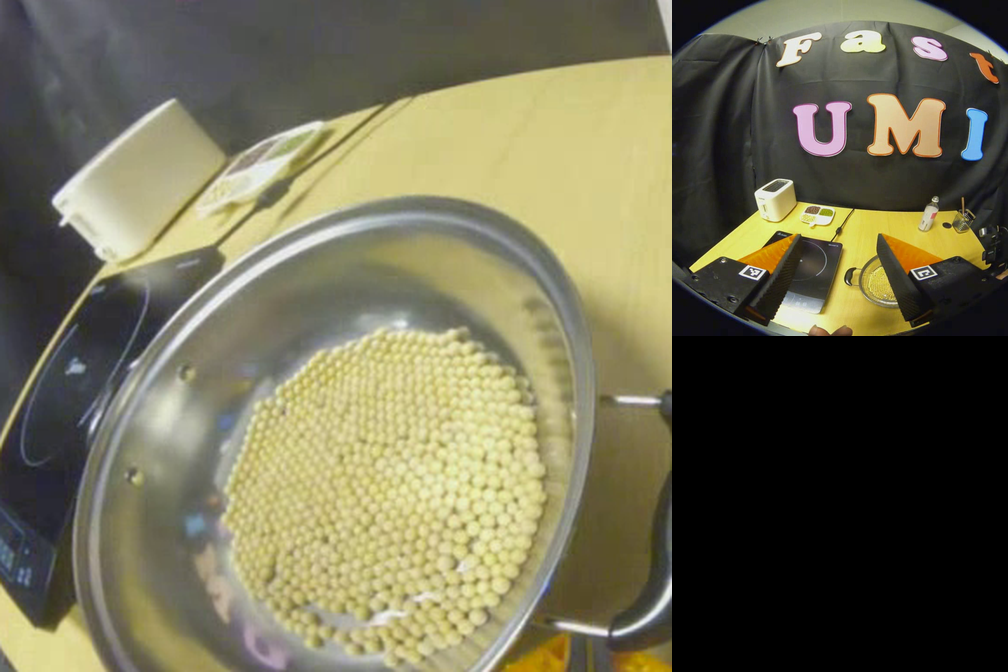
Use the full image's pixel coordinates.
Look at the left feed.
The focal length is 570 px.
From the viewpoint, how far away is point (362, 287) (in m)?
0.33

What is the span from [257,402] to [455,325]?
5.46 inches

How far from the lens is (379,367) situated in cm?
32.7

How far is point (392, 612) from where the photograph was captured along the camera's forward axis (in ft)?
0.75

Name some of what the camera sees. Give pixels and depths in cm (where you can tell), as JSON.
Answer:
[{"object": "white toaster", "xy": [132, 175]}, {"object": "shiny pot", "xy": [175, 541], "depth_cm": 30.9}, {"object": "black induction cooktop", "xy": [63, 445]}]

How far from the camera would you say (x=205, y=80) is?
0.71 metres

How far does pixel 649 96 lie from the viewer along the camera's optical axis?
0.40 meters

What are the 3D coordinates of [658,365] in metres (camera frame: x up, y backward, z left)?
(-0.014, -0.232, -0.152)

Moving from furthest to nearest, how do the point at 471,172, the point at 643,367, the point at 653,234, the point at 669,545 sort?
the point at 471,172 > the point at 653,234 > the point at 643,367 > the point at 669,545

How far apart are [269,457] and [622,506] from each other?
20.7 centimetres

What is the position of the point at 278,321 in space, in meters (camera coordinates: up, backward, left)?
(0.010, -0.355, 0.037)

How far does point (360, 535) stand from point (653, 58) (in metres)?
0.56

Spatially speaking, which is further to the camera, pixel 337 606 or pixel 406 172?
pixel 406 172

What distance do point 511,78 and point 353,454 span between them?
1.599ft

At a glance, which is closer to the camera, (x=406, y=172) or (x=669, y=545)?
(x=669, y=545)

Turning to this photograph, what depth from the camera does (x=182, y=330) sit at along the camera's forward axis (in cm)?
35.0

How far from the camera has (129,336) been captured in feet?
1.43

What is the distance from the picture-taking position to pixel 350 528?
10.82 inches
